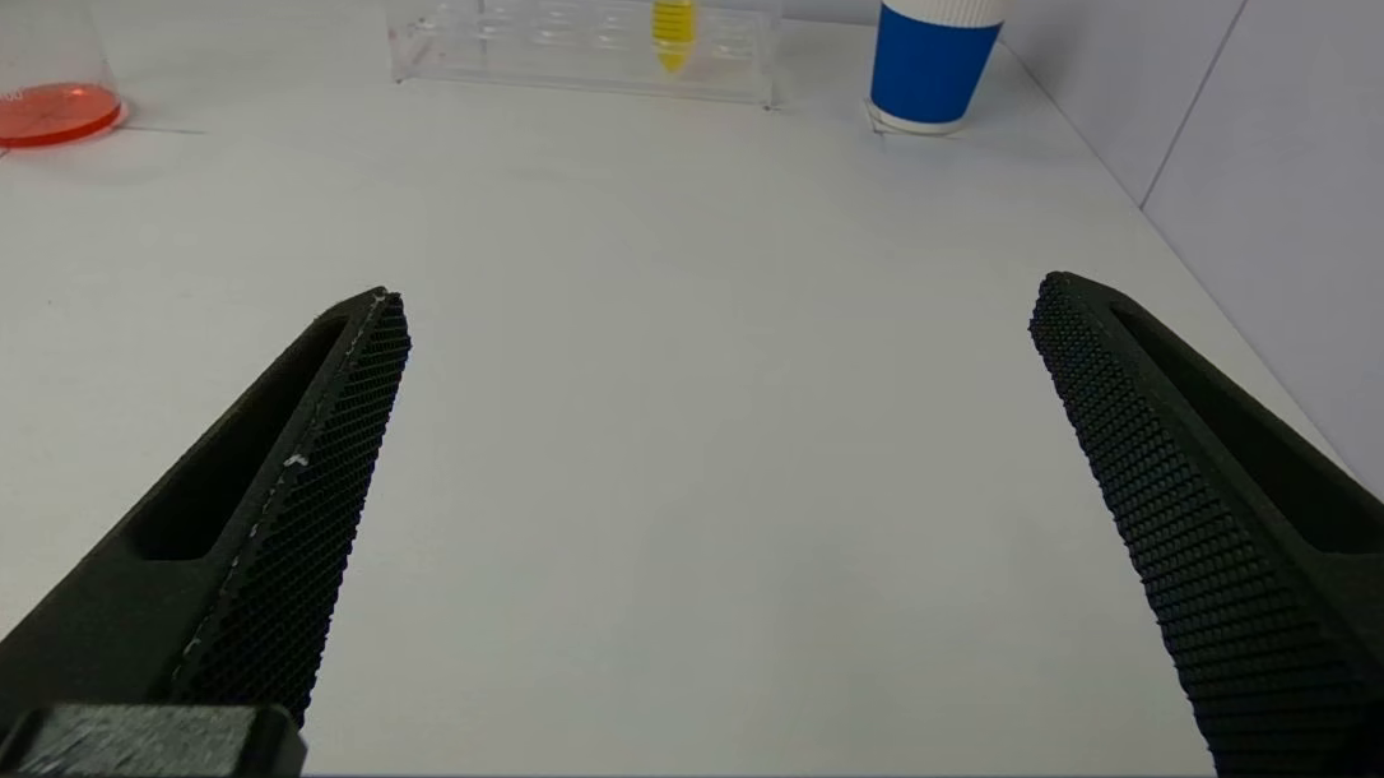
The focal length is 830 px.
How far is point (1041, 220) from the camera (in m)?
0.43
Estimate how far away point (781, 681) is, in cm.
22.3
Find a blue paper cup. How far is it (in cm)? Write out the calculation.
Pixel: (941, 13)
Endpoints: (878, 34), (992, 47)
Size in the image = √((992 - 878)² + (47 - 34)²) = 115 px
True size ≈ 6.3 cm
Distance = focal length · true size / size in the image = 830 · 6.3 / 115 = 45.5 cm
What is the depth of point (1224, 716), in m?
0.08
